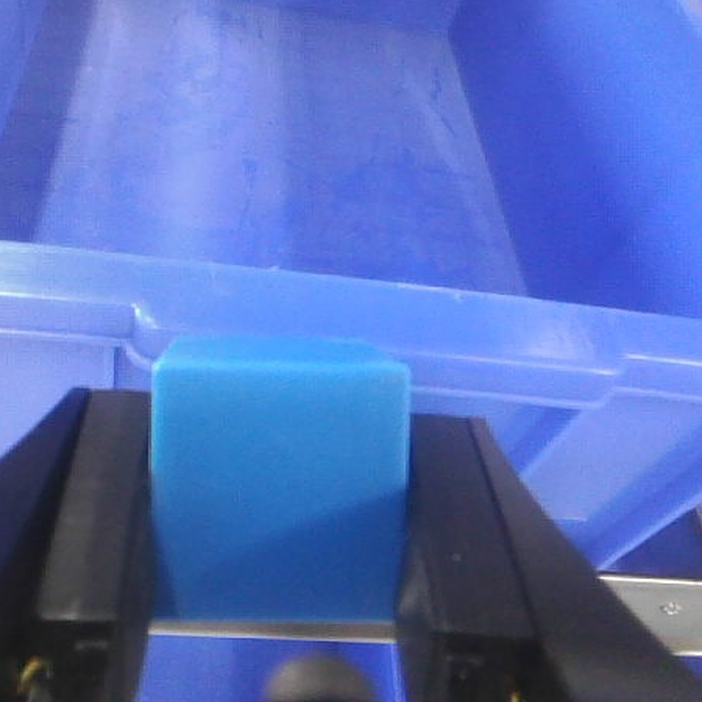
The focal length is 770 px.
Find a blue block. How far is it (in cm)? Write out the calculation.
Pixel: (281, 432)
Endpoints: (276, 620), (282, 340)
Size in pixels = sqrt((282 - 276)**2 + (620 - 340)**2) = 280 px
True size ~ 3.7 cm
Depth = focal length * true size / size in pixels = 770 * 3.7 / 280 = 10.2 cm
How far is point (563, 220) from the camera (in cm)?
42.4
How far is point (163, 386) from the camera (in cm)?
9.6
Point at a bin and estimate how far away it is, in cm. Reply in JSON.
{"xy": [492, 167], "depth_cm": 51.9}
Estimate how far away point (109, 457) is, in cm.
10.0
